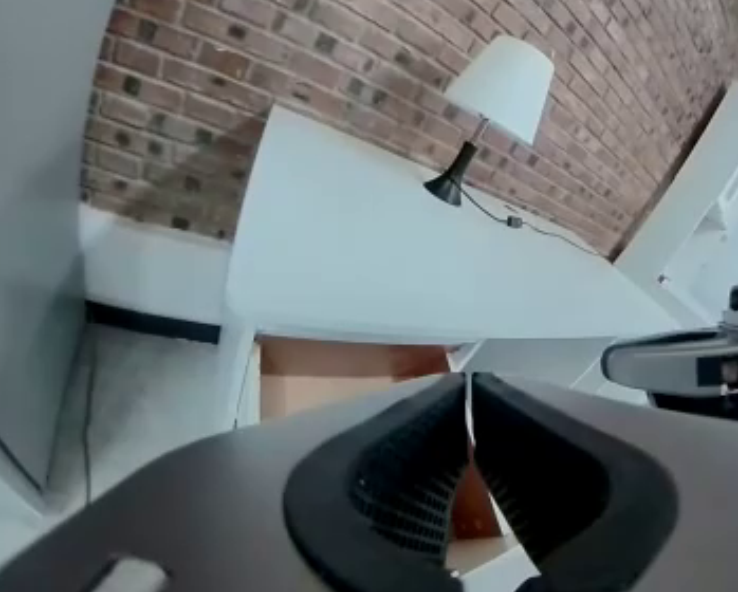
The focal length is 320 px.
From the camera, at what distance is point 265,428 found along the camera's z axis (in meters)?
0.082

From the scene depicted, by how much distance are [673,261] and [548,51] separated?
1.313 m

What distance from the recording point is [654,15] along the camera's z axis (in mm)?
526

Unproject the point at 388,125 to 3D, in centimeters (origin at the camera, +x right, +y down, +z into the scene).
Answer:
(3.2, -43.1, 74.2)

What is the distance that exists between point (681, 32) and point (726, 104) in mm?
618

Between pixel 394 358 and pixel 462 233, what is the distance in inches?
10.25

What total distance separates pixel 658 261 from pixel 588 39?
3.903 feet

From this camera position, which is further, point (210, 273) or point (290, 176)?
point (210, 273)

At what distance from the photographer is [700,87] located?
755 millimetres

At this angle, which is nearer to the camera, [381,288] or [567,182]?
[381,288]

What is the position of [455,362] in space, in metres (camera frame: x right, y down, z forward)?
(0.135, 0.111, 0.510)

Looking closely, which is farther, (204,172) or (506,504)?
(204,172)

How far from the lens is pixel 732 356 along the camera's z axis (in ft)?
0.372

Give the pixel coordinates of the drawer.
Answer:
(341, 373)

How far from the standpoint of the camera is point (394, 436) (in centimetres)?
7.8

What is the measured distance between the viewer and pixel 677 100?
0.795 m

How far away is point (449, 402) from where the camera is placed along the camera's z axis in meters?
0.102

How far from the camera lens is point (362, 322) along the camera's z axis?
292mm
